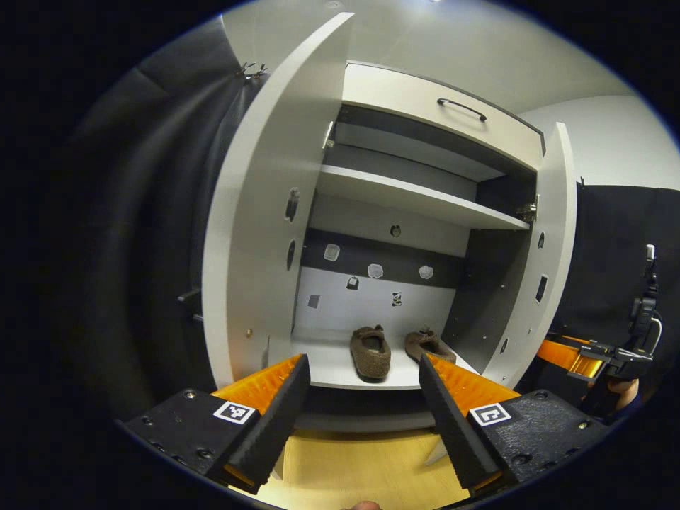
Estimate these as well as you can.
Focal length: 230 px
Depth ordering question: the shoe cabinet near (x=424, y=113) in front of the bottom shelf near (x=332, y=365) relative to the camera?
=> Yes.
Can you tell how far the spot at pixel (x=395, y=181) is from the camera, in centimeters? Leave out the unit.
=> 37.0
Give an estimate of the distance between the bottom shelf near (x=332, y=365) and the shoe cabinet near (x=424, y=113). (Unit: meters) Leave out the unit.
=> 0.638
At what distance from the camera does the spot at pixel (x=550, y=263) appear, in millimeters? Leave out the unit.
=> 292
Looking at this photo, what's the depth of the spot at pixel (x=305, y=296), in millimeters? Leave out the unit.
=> 648
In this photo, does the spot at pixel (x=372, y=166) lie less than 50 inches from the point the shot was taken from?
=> Yes.
